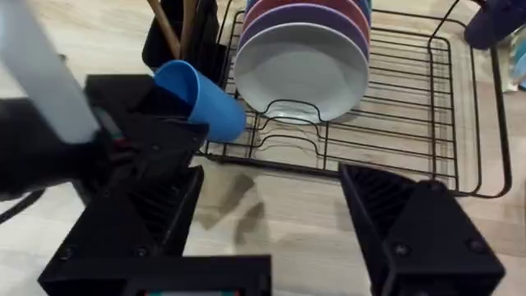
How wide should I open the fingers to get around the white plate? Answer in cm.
17.0 centimetres.
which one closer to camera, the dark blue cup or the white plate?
The white plate.
